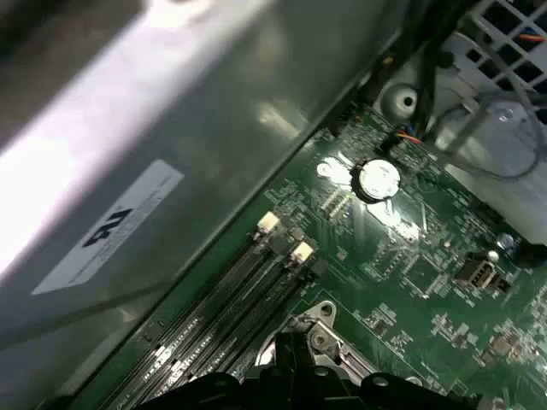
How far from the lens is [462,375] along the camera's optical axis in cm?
16.2

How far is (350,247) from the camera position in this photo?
167mm

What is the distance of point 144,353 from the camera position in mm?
159

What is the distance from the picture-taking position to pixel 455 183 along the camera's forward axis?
17.4cm

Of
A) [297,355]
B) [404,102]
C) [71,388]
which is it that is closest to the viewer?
[297,355]

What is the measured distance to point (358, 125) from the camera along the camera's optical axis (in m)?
0.175

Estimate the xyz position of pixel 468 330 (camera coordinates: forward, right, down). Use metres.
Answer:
(0.164, 0.096, 0.060)

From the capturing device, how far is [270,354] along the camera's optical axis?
16.0 cm

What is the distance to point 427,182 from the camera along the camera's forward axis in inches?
6.80

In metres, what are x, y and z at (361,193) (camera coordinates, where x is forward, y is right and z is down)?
(0.170, 0.044, -0.008)

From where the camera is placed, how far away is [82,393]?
159 mm

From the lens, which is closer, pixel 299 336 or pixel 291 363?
pixel 291 363

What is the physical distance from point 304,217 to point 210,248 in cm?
4.8

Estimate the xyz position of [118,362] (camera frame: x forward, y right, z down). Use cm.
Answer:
(15.9, -7.4, 7.3)

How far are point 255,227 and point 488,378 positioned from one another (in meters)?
0.134

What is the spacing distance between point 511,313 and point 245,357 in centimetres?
13.3

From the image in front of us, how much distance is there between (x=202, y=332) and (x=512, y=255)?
0.520ft

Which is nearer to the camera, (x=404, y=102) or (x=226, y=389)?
(x=226, y=389)

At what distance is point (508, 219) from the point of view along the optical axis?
0.563 feet

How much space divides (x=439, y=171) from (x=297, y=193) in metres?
0.076

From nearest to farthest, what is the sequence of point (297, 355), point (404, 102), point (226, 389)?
1. point (226, 389)
2. point (297, 355)
3. point (404, 102)

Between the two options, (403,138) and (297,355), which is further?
(403,138)
